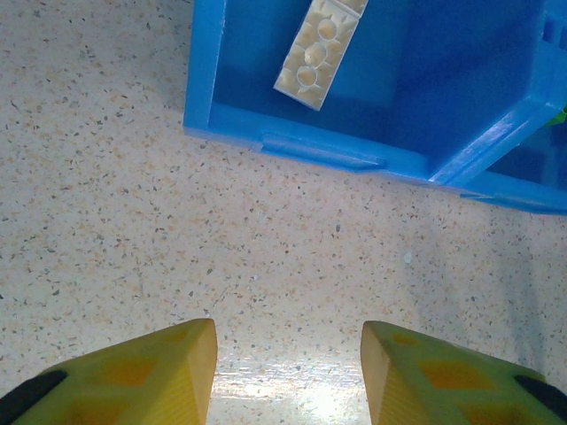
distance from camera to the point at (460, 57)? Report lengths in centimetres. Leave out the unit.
19.5
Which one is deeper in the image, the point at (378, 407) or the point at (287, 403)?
point at (287, 403)
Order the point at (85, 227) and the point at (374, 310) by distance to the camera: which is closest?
point at (85, 227)
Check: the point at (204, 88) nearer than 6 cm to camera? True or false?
false
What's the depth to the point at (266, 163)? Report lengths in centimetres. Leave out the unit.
23.5
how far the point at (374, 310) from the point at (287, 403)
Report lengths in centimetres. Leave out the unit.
9.3
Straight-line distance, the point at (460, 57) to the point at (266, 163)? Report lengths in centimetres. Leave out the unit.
13.1
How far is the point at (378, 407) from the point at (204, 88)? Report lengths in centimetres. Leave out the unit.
13.1
